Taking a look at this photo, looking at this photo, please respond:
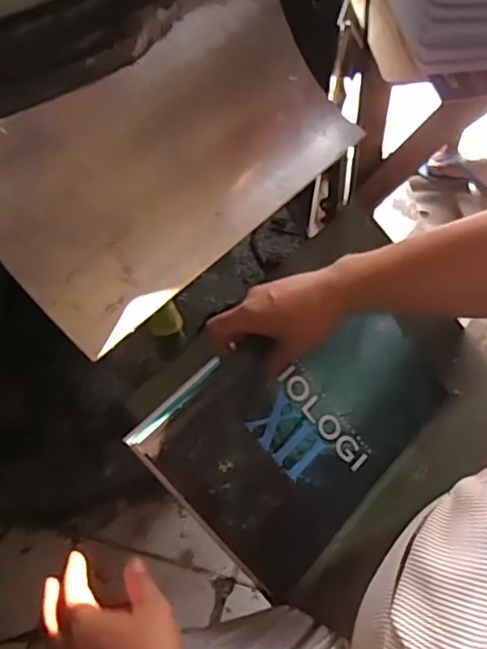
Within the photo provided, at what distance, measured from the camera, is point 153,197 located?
629mm

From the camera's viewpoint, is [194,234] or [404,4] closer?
[194,234]

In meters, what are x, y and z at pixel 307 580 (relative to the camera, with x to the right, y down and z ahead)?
(0.062, 0.245, 0.544)

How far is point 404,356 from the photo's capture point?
0.643m

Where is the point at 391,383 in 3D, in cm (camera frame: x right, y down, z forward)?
(16.8, 6.7, 63.9)

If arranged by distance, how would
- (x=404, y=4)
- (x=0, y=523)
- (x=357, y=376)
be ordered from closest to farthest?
(x=357, y=376), (x=404, y=4), (x=0, y=523)

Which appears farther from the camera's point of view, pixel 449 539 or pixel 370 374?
pixel 370 374

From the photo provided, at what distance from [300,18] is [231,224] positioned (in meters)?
0.638

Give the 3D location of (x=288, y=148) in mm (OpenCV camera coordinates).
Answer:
(55, -212, 688)

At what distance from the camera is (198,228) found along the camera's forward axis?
0.645 meters

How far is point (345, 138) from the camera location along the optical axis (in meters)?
0.707

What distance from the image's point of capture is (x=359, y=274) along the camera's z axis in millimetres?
486

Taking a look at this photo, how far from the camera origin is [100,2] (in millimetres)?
398

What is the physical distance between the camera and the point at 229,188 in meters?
0.661

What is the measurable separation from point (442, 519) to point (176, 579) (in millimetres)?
799

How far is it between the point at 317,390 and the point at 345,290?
0.516 ft

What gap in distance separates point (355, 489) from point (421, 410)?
0.396ft

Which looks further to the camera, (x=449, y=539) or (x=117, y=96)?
(x=117, y=96)

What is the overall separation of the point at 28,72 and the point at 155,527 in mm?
835

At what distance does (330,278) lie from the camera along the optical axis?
0.503 meters

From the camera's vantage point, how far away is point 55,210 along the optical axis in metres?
0.575

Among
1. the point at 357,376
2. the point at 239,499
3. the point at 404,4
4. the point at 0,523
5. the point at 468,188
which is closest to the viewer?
the point at 239,499

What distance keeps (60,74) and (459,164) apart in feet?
3.828
